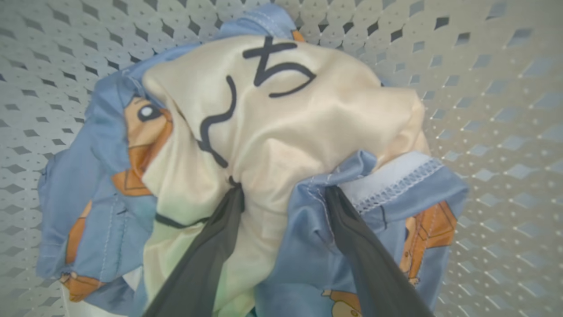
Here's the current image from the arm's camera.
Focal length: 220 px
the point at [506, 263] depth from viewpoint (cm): 14
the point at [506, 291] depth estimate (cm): 14
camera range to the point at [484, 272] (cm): 14
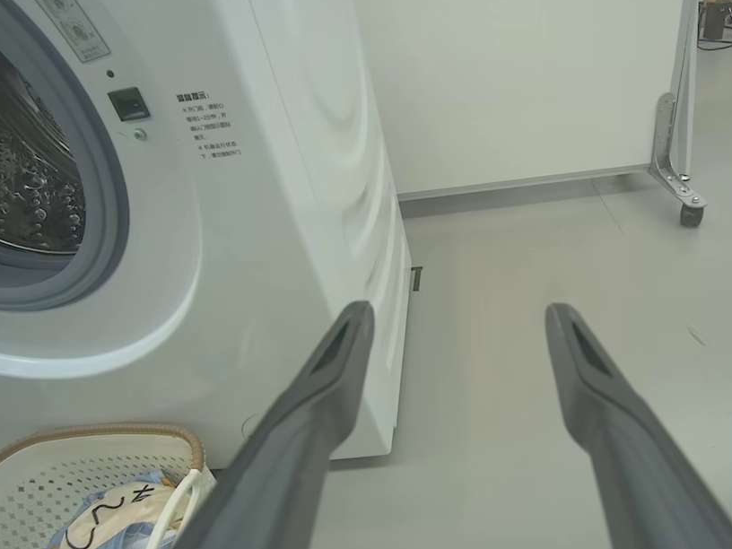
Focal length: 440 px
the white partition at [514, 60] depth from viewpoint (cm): 78
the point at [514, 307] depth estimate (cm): 73
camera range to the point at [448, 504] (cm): 49
